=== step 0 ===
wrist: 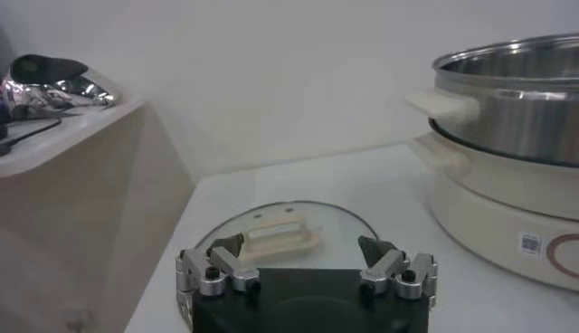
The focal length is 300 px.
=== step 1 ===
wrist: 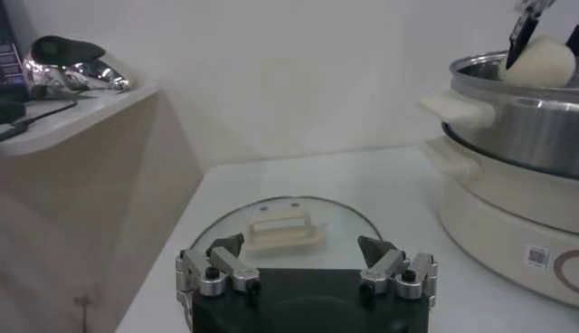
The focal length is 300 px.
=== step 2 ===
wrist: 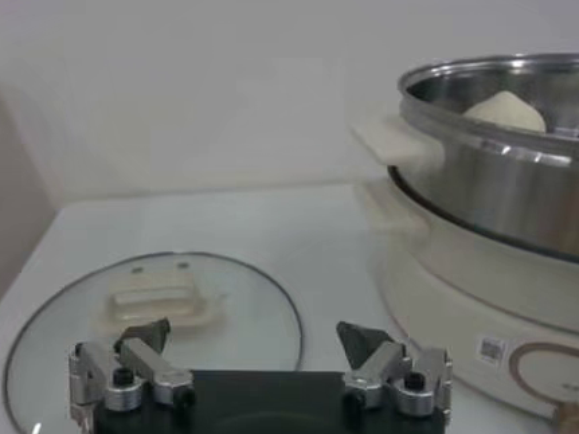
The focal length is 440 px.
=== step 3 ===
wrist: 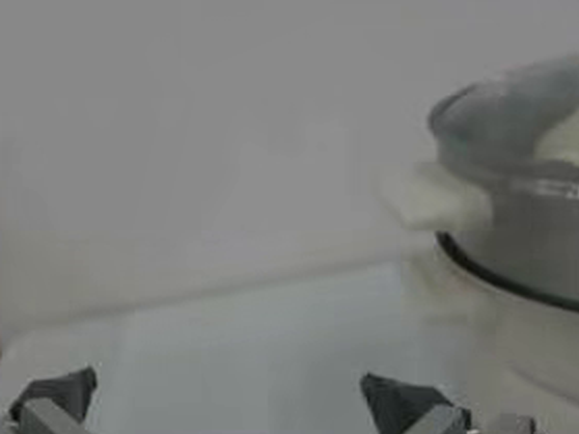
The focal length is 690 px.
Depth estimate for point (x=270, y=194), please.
73.8 cm
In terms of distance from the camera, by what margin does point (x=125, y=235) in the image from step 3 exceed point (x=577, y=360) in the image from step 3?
38.4 cm
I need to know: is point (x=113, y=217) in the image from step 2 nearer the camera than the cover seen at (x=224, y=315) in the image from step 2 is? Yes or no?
no
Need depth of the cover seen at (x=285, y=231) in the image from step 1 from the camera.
39.9 cm
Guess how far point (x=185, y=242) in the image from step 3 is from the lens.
74.6 cm
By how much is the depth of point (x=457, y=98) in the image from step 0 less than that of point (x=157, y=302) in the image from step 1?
7.0 cm
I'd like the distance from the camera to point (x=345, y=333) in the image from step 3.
63.7 cm
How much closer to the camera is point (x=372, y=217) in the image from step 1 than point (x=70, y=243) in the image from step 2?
9.6 cm
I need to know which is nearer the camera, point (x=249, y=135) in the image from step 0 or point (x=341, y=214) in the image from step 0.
point (x=341, y=214) in the image from step 0
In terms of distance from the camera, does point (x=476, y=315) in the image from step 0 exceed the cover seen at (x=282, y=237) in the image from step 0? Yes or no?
no
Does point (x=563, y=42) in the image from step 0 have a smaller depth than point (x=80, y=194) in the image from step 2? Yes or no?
yes
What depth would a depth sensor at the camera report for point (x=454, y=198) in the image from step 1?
37.5 cm
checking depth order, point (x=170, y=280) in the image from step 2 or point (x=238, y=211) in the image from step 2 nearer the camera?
point (x=170, y=280) in the image from step 2
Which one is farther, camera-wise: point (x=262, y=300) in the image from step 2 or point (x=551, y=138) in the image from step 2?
point (x=262, y=300) in the image from step 2
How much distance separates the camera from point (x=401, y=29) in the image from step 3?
69.7 cm
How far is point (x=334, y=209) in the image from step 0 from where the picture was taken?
49.6 cm
